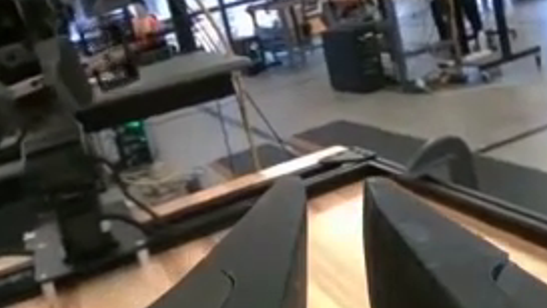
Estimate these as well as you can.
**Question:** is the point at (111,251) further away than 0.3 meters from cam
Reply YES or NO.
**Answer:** YES

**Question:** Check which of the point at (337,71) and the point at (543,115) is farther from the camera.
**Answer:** The point at (337,71)

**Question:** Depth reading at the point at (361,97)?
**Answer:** 5.01 meters

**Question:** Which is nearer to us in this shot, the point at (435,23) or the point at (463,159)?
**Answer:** The point at (463,159)

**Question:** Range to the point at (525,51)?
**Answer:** 4.69 meters

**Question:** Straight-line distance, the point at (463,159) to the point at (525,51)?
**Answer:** 4.30 meters

